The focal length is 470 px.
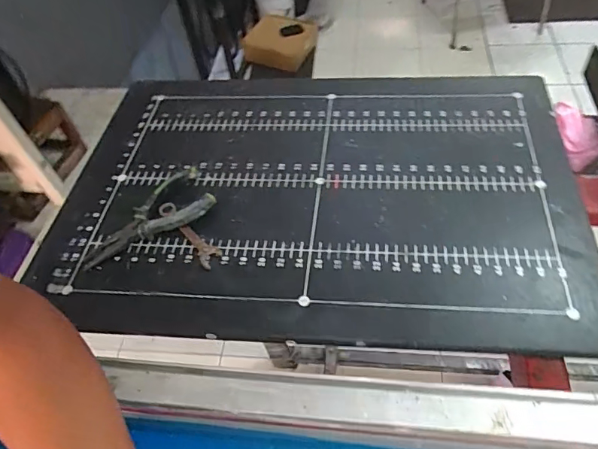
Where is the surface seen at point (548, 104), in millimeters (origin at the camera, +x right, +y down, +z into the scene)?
(330, -158, 597)

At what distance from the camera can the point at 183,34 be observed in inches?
91.94

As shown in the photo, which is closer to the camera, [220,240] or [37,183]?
[220,240]

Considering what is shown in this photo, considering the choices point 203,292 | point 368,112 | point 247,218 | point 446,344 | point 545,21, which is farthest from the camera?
point 545,21

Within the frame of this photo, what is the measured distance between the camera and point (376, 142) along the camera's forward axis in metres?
0.594

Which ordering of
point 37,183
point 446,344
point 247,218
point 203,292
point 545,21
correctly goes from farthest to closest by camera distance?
1. point 545,21
2. point 37,183
3. point 247,218
4. point 203,292
5. point 446,344

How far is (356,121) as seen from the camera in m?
0.619

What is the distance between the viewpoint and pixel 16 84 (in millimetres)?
1768

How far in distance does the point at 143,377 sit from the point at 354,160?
1.092 ft

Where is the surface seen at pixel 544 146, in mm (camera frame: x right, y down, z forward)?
(298, -95, 547)

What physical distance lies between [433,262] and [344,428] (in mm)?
184

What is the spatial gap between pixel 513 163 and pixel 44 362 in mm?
505

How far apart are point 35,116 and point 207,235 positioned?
1.669 meters

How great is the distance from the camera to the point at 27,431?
0.346 meters

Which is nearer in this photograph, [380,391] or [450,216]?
[380,391]

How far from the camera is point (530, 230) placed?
0.474 metres

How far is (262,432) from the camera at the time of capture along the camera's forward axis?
1.282 ft

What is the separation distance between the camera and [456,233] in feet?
1.584

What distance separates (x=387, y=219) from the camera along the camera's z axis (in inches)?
19.84

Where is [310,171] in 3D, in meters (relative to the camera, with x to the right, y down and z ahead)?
(0.014, -0.065, 0.570)

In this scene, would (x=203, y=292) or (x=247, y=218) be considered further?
(x=247, y=218)

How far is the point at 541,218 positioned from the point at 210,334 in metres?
0.363

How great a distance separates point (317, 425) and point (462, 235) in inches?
9.35
